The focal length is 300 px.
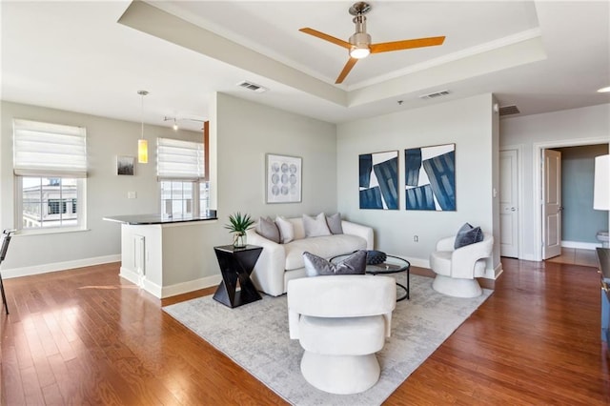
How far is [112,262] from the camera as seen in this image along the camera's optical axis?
559cm

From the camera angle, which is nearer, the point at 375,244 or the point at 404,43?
the point at 404,43

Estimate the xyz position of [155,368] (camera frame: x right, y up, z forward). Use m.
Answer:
(-1.09, -1.20, 2.21)

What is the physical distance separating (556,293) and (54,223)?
7.45 m

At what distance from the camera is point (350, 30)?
10.5ft

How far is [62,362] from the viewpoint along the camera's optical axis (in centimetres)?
228

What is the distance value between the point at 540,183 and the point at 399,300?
385 cm

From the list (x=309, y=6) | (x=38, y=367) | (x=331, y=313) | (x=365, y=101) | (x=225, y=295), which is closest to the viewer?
(x=331, y=313)

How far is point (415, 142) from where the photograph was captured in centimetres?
507

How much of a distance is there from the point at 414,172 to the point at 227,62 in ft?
11.0

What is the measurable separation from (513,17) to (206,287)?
462 centimetres

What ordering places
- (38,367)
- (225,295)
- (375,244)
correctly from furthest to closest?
(375,244), (225,295), (38,367)

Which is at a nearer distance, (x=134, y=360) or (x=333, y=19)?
(x=134, y=360)

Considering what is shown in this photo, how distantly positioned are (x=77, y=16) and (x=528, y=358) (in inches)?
172

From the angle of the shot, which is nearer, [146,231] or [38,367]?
[38,367]

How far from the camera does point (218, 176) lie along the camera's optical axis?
4.25m

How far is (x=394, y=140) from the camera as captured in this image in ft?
17.5

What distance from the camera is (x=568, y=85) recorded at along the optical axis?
3.91 meters

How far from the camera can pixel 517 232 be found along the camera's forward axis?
557cm

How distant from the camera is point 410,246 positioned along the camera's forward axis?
17.1 feet

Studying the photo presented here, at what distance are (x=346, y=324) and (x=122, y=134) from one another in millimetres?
5719

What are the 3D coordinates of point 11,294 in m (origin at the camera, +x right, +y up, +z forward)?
(-3.69, -1.15, 3.82)

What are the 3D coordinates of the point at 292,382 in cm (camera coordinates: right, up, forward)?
(-9, -119, 201)
